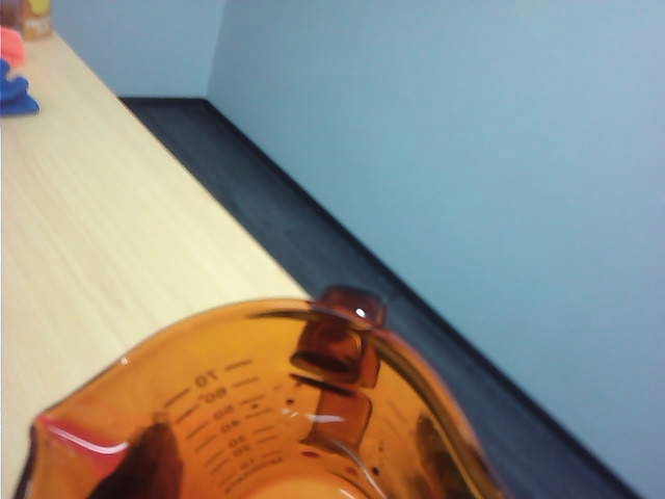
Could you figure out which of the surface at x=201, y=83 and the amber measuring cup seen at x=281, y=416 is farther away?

That's the surface at x=201, y=83.

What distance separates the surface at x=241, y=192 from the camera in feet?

6.8 feet, roughly.

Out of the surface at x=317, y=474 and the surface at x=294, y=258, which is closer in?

That's the surface at x=317, y=474.

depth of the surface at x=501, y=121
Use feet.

4.8 feet.

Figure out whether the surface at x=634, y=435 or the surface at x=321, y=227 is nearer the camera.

Looks like the surface at x=634, y=435.

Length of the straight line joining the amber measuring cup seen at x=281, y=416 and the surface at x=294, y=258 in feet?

That's roughly 5.8 feet.

